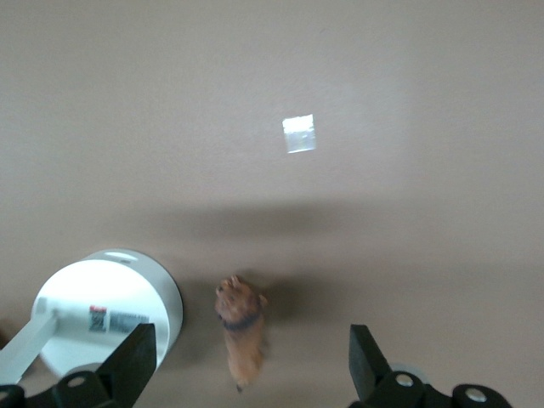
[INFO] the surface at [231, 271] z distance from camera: 301 mm
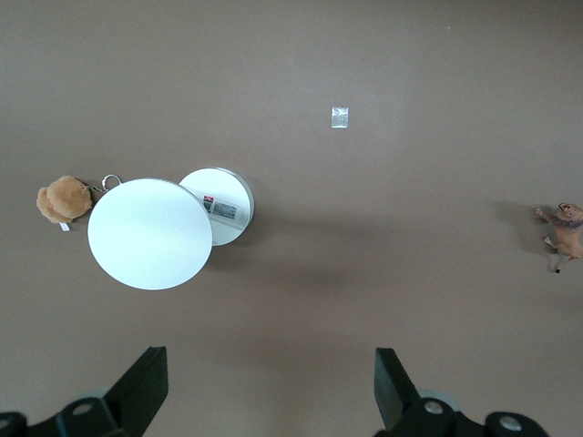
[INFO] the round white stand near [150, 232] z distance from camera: 348 mm
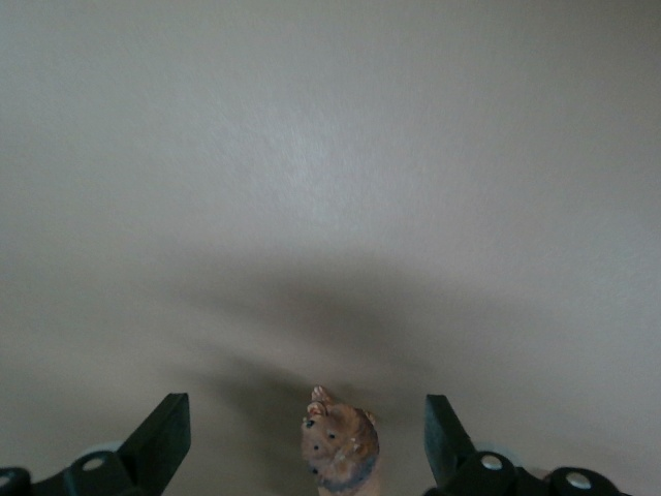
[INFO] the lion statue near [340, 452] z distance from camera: 171 mm
